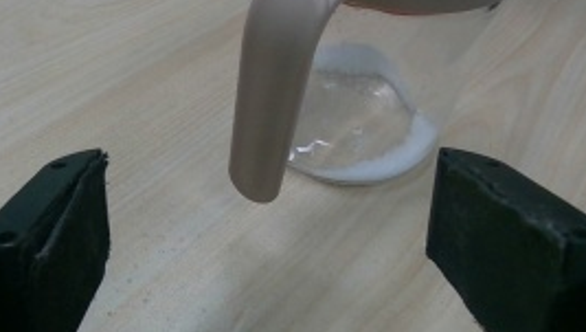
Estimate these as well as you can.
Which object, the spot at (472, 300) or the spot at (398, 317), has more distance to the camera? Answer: the spot at (398, 317)
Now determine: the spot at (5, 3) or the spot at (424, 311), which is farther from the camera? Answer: the spot at (5, 3)
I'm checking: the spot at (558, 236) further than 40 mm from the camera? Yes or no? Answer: yes
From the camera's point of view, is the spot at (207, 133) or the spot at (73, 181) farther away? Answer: the spot at (207, 133)
